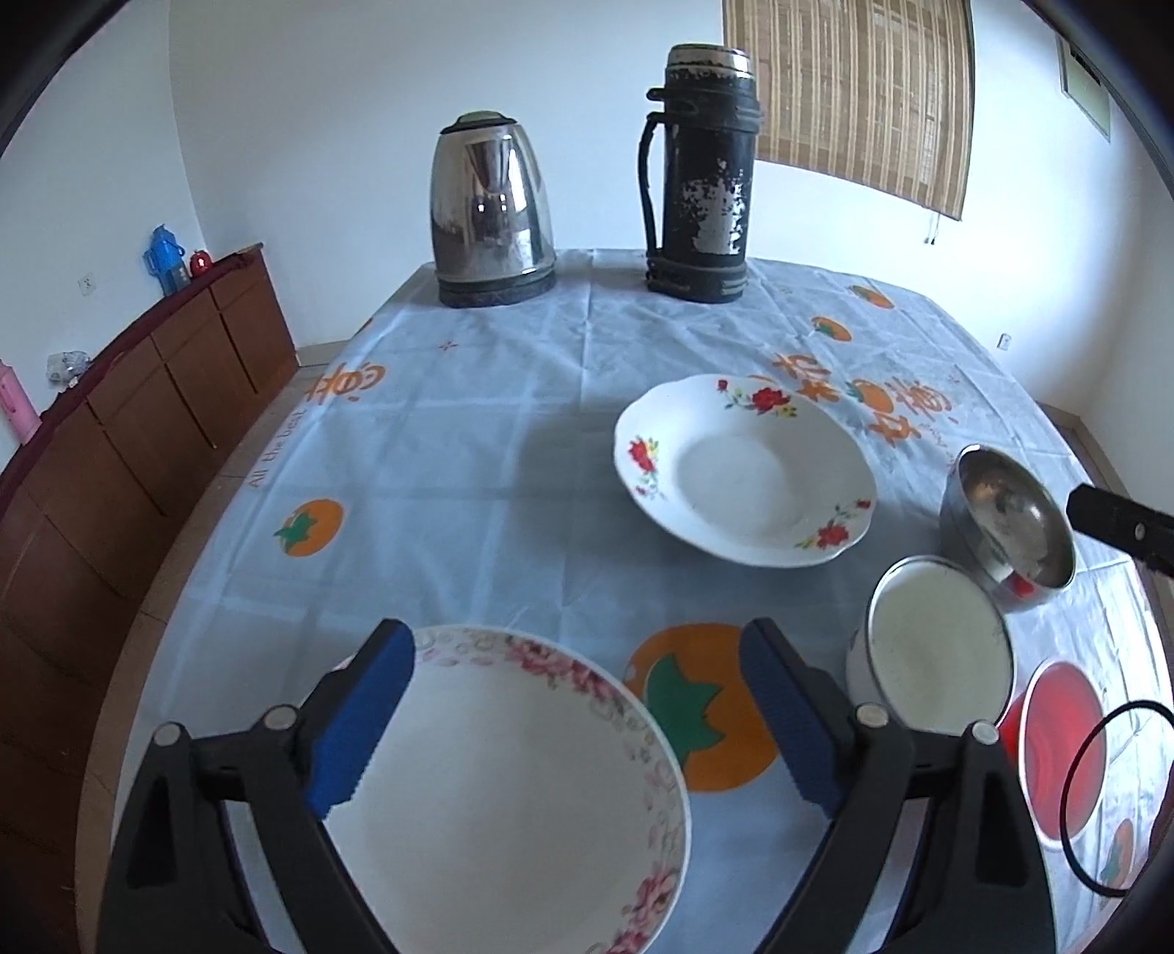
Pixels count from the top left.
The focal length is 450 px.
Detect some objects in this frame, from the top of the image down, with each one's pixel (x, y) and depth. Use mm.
- silver electric kettle: [491, 235], 459 mm
- white floral plate: [748, 471], 299 mm
- white floral plate: [516, 798], 166 mm

